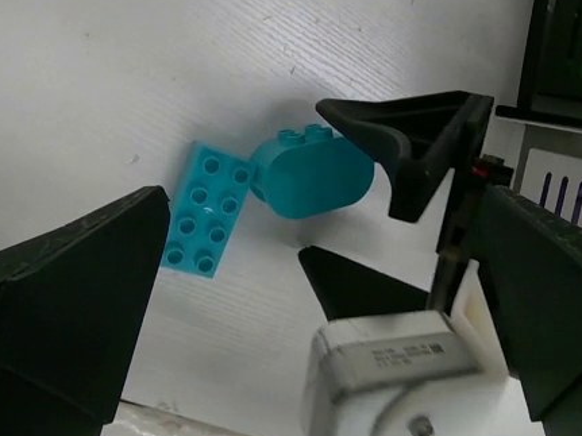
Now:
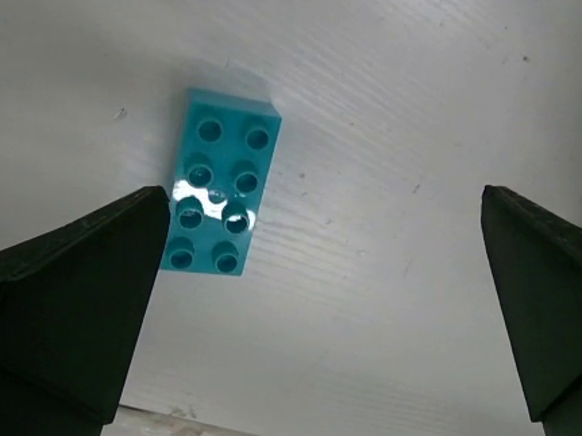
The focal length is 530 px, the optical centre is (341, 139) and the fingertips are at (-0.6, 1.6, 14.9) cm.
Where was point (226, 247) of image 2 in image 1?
[206, 252]
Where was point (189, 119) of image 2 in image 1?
[198, 157]
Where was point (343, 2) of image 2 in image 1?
[286, 82]
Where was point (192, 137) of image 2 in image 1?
[198, 169]
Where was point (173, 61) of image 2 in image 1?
[176, 123]
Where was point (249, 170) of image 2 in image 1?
[232, 197]
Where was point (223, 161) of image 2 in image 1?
[215, 189]
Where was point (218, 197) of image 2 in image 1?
[208, 213]
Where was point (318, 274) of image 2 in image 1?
[272, 284]
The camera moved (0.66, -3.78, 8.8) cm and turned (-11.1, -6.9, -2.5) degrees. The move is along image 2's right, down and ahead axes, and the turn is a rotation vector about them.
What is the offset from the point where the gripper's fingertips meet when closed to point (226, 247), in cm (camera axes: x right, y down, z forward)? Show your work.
Match in image 1: (206, 252)
Lens distortion: small
Corrected for the turn = (206, 252) rotated by (11.1, 6.9, 2.5) degrees = (272, 142)
Shift in y = 142 − 247 = -105 px
Pixels from centre = 142 − 139 = 3 px
Depth = (focal length × move down − pixels from centre × move ahead) / shift = (530 × (-3.78) − 3 × 8.8) / (-105) = (-2003.4 − 26.4) / (-105) = -2029.8 / (-105) = 19.3 cm
Right of the camera = (x − centre x) × depth / focal length = (226 − 341) × 19.3 / 530 = -4.2 cm
Down from the camera = (y − centre y) × depth / focal length = (247 − 139) × 19.3 / 530 = 3.9 cm
Offset = (right, down, depth) − fingertips = (-4.2, 3.9, 19.3) − (-0.6, 1.6, 14.9) = (-3.6, 2.3, 4.4) cm
Between the fingers? no
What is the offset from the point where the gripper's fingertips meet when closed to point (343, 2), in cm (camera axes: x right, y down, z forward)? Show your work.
Match in image 1: (286, 82)
Lens distortion: small
Corrected for the turn = (286, 82) rotated by (11.1, 6.9, 2.5) degrees = (354, -26)
Shift in y = -26 − 2 = -28 px
Pixels from centre = -26 − 139 = -165 px
Depth = (focal length × move down − pixels from centre × move ahead) / shift = (530 × (-3.78) − (-165) × 8.8) / (-28) = (-2003.4 − (-1452)) / (-28) = -551.4 / (-28) = 19.7 cm
Right of the camera = (x − centre x) × depth / focal length = (343 − 341) × 19.7 / 530 = 0.1 cm
Down from the camera = (y − centre y) × depth / focal length = (2 − 139) × 19.7 / 530 = -5.1 cm
Offset = (right, down, depth) − fingertips = (0.1, -5.1, 19.7) − (-0.6, 1.6, 14.9) = (0.7, -6.7, 4.8) cm
Between the fingers? no
